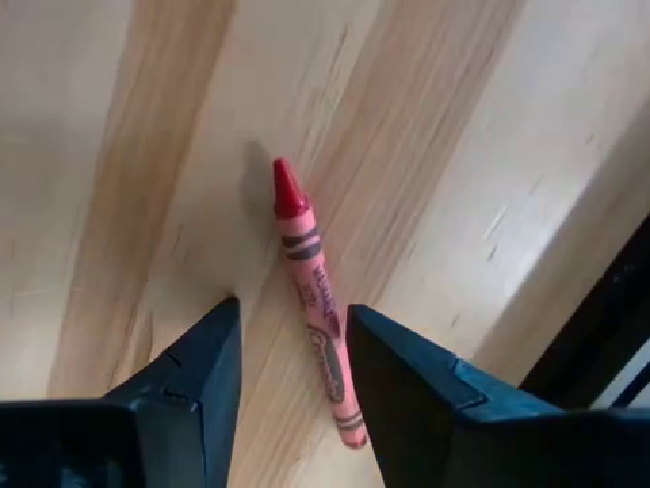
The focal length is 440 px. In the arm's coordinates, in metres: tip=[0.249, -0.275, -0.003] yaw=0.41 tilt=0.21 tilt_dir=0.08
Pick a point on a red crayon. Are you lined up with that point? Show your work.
Red crayon: at (316, 301)
Spot straight below the gripper: (306, 316)
Gap right in the image ≈ 0.002 m
Gap up in the image ≈ 0.005 m
Image right, in the arm's axes = (cos(yaw), sin(yaw)) = (cos(0.41), sin(0.41)) = (0.917, 0.399)
Image up, in the arm's axes = (-sin(yaw), cos(yaw)) = (-0.399, 0.917)
Move = gap right · image right + gap up · image up = 0.002 · (0.917, 0.399) + 0.005 · (-0.399, 0.917) = (0.000, 0.005) m
Goal = tip + move = (0.249, -0.275) + (0.000, 0.005) = (0.249, -0.270) m
Distance to move = √(0.000² + 0.005²) = 0.005 m
Lined up (within 0.02 m)? 0.005 < 0.02, so yes
